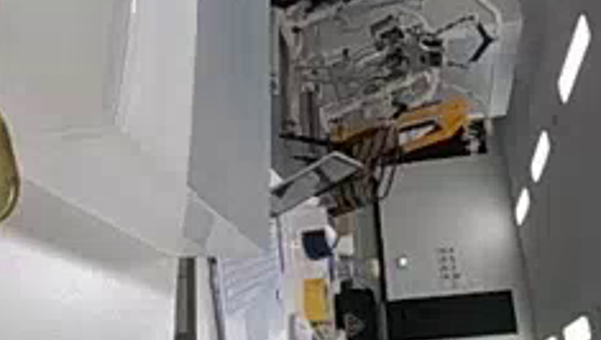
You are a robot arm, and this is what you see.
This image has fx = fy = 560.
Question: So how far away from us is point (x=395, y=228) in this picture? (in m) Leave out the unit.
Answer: 8.014

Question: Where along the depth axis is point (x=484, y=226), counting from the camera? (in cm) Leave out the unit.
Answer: 764.6

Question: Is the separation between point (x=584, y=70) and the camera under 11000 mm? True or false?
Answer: True.

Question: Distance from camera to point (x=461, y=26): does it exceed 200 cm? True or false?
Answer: True.

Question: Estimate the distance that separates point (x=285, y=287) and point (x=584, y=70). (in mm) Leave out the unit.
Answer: 4658

